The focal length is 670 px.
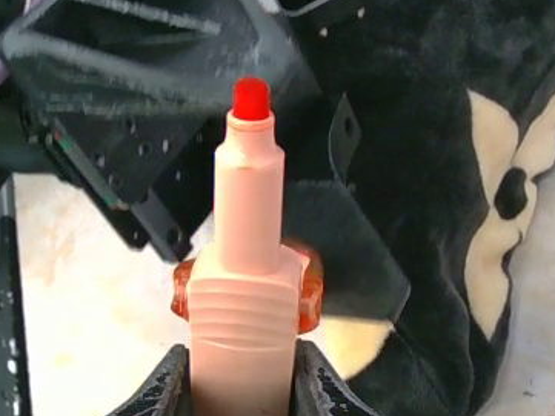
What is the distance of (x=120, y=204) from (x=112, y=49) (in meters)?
0.048

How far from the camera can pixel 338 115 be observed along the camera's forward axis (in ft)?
0.846

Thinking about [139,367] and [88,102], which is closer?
[88,102]

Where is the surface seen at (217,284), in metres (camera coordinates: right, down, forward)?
(-0.010, 0.013, 0.110)

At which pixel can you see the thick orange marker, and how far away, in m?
(240, 246), 0.111 m

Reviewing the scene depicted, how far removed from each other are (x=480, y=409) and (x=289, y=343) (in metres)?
0.249

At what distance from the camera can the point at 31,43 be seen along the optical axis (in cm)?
16.5

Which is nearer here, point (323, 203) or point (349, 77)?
point (323, 203)

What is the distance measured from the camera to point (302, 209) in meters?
0.214

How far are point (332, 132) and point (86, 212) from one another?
0.340 m

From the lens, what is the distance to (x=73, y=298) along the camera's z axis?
495 millimetres

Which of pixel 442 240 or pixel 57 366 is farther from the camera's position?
pixel 57 366

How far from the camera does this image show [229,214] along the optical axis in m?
0.111

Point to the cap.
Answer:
[309, 287]

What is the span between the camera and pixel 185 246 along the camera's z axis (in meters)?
0.231

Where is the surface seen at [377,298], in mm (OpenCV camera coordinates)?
(26, 24, 173)

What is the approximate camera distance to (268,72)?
0.451ft

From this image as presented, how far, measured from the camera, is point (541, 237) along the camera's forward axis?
15.41 inches

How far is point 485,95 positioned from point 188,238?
0.159 metres
